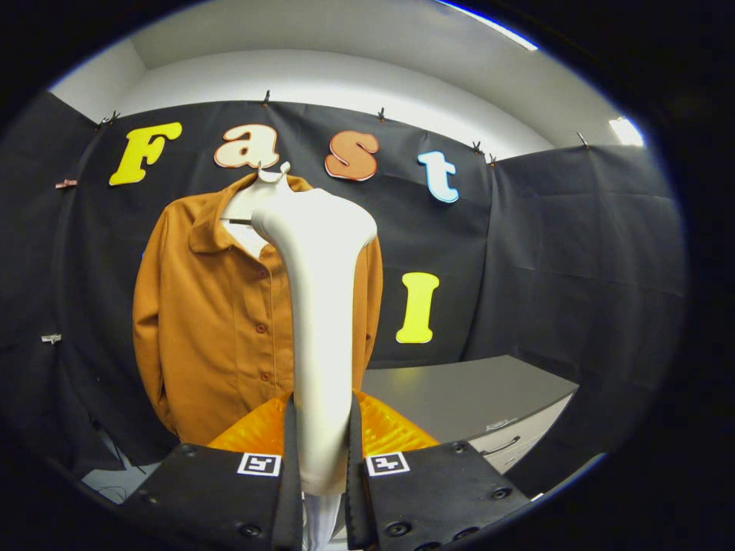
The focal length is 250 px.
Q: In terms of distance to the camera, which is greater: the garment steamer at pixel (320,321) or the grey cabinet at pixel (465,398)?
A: The grey cabinet is farther.
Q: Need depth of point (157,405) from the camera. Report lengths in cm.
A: It's 27.8 centimetres away.
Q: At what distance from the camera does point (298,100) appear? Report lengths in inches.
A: Maybe 30.9 inches.
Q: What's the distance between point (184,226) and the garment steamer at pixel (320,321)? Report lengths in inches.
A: The distance is about 14.6 inches.
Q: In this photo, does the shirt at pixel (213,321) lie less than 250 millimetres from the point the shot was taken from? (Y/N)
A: N
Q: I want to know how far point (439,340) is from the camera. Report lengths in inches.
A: It's about 39.4 inches away.
